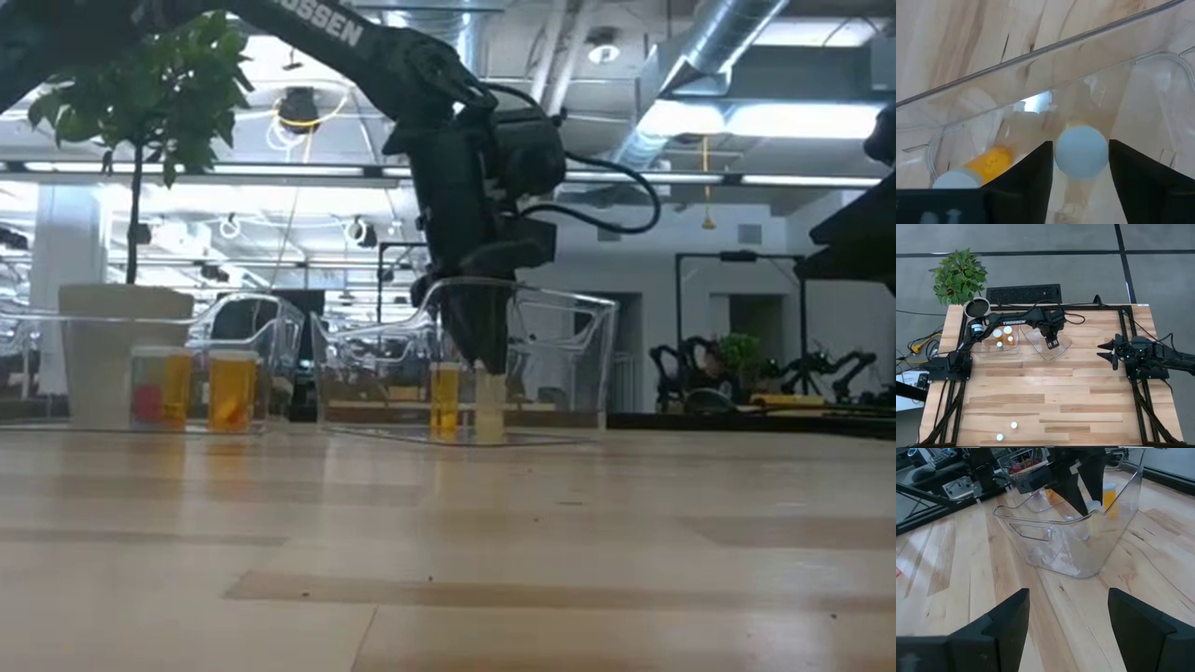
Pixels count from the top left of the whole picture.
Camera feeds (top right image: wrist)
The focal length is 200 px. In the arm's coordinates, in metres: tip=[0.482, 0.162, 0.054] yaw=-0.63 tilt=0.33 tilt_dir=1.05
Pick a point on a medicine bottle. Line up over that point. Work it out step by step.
Medicine bottle: at (1081, 152)
Going straight down, the gripper lands at: (1079, 148)
Offset right in the picture ≈ 0.001 m
Offset up in the picture ≈ -0.001 m
Picture right, in the arm's axes = (cos(yaw), sin(yaw)) = (cos(-0.63), sin(-0.63)) = (0.808, -0.589)
Picture up, in the arm's axes = (-sin(yaw), cos(yaw)) = (0.589, 0.808)
Move = offset right · picture right + offset up · picture up = 0.001 · (0.808, -0.589) + (-0.001) · (0.589, 0.808) = (0.000, -0.001) m
Goal = tip + move = (0.482, 0.162) + (0.000, -0.001) = (0.482, 0.161) m
Length of the move = √(0.000² + (-0.001)²) = 0.001 m
Lined up already (within 0.02 m)? 0.001 < 0.02, so yes
